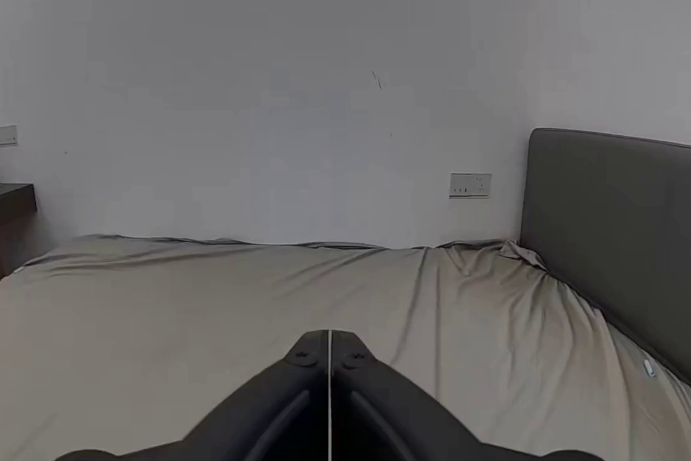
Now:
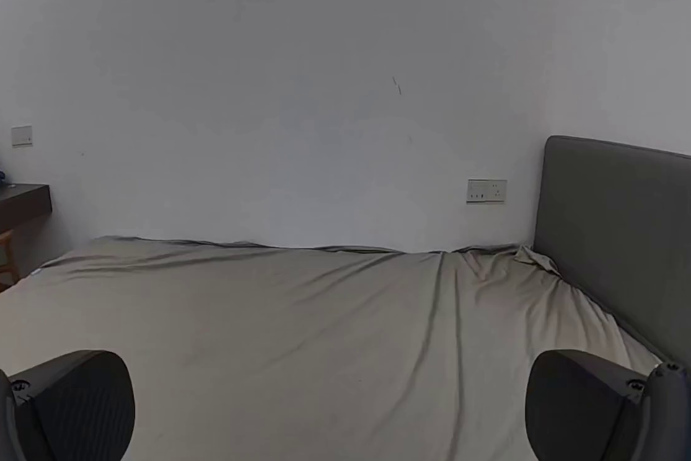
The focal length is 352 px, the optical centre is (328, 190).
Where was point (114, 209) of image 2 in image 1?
[98, 207]
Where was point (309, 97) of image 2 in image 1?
[288, 92]
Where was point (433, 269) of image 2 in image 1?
[415, 265]
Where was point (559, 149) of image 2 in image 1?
[545, 142]
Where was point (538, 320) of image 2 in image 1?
[522, 316]
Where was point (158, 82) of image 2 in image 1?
[139, 79]
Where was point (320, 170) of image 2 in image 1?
[300, 165]
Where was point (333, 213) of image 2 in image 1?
[314, 209]
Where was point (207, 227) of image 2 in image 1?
[188, 224]
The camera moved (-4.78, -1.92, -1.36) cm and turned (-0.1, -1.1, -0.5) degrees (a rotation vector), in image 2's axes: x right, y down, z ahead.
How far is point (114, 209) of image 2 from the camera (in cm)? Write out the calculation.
Match in image 1: (98, 207)
Lens distortion: too large to triangulate
Depth ≈ 138.5 cm
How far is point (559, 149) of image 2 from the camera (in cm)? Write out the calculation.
Match in image 1: (545, 142)
Lens distortion: too large to triangulate
Depth ≈ 115.5 cm
